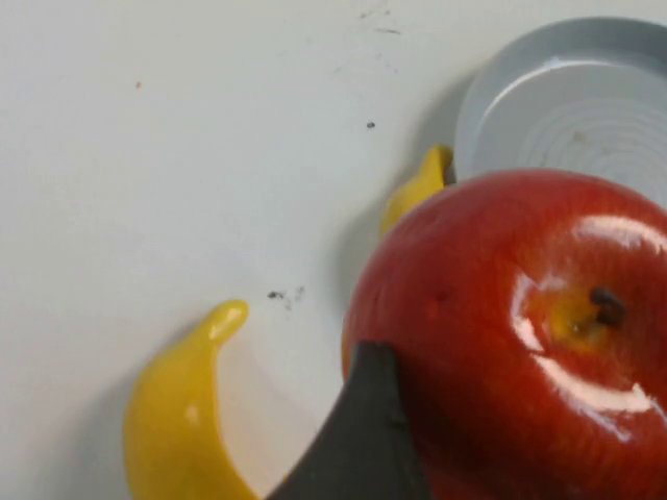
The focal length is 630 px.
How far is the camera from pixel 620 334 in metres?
0.109

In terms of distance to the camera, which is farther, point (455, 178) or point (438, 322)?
point (455, 178)

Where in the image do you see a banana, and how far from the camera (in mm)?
[183,417], 224 mm

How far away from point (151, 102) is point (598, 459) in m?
0.266

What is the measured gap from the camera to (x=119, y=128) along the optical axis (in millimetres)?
298

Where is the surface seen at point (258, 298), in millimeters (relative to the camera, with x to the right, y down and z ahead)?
(-31, 17, 273)

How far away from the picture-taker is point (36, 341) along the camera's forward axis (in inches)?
10.16

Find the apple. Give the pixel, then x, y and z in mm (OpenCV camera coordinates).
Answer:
(521, 344), at (31, 14, 101)

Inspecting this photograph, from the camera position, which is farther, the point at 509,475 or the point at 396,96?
the point at 396,96

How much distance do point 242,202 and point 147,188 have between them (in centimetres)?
4.3

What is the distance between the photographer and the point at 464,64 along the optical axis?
329 millimetres

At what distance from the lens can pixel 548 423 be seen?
9.7cm

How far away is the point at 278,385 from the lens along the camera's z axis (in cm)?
26.0

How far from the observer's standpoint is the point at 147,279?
272 mm

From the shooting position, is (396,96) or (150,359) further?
(396,96)

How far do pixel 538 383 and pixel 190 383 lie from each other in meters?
0.158

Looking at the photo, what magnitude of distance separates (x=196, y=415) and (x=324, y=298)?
7.7cm

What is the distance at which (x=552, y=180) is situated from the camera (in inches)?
4.72

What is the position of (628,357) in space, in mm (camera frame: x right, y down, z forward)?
(51, 17, 108)
